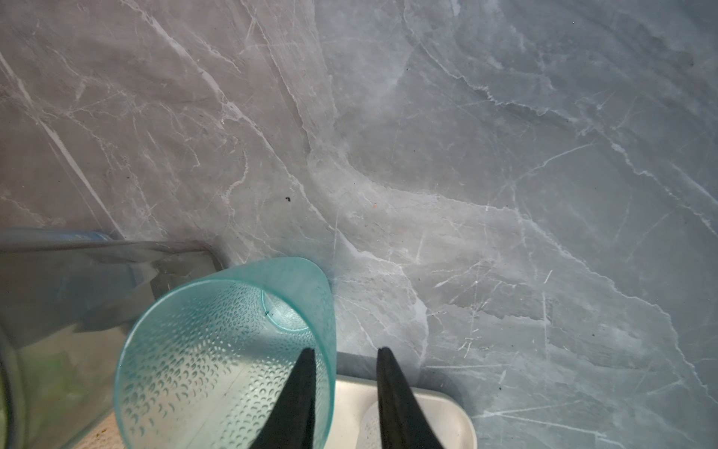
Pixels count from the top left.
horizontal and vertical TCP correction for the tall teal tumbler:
71 millimetres to the left, 31 millimetres down
